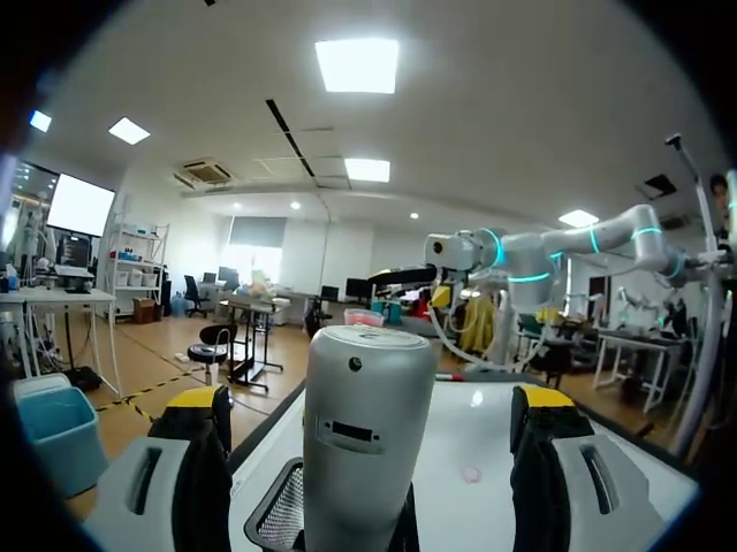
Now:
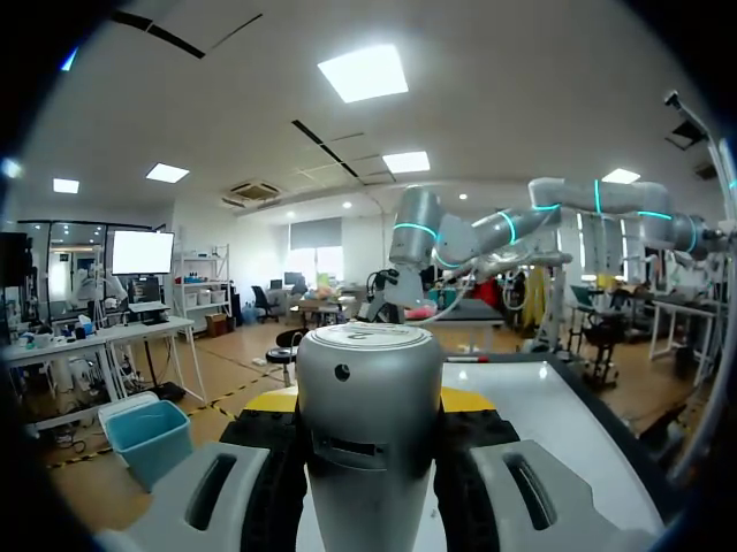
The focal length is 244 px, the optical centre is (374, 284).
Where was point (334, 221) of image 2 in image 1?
[279, 220]
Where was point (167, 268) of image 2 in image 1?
[101, 232]
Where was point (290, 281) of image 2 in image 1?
[224, 276]
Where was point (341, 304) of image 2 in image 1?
[275, 305]
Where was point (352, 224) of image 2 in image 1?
[297, 227]
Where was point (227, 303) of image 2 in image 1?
[157, 288]
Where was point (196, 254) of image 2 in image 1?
[135, 229]
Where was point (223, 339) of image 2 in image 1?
[148, 328]
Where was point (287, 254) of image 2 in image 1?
[225, 248]
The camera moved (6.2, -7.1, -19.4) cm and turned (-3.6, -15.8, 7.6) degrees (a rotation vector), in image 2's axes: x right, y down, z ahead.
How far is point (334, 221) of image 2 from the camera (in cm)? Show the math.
Same point in image 1: (279, 220)
Lens distortion: too large to triangulate
Depth ≈ 526.2 cm
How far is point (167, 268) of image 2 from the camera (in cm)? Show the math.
Same point in image 1: (101, 232)
Lens distortion: too large to triangulate
Depth ≈ 155.2 cm
